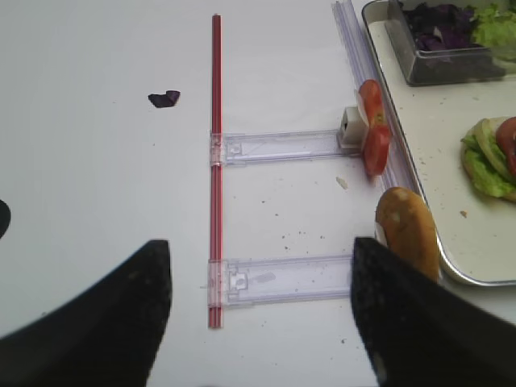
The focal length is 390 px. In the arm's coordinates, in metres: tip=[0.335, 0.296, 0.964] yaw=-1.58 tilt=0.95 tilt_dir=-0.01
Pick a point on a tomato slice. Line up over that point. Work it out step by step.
Tomato slice: pixel (375, 153)
Spot straight below the gripper: (258, 365)
Gap right in the picture ≈ 0.105 m
Gap up in the picture ≈ 0.164 m
Picture right, in the arm's axes = (cos(yaw), sin(yaw)) = (cos(-1.58), sin(-1.58)) = (-0.009, -1.000)
Picture up, in the arm's axes = (-sin(yaw), cos(yaw)) = (1.000, -0.009)
Move = gap right × picture right + gap up × picture up = 0.105 × (-0.009, -1.000) + 0.164 × (1.000, -0.009) = (0.163, -0.106) m
Goal = tip + move = (0.335, 0.296) + (0.163, -0.106) = (0.498, 0.190) m
Distance to move = √(0.163² + (-0.106)²) = 0.194 m
Lined up before moving (within 0.02 m)? 0.194 ≥ 0.02, so no
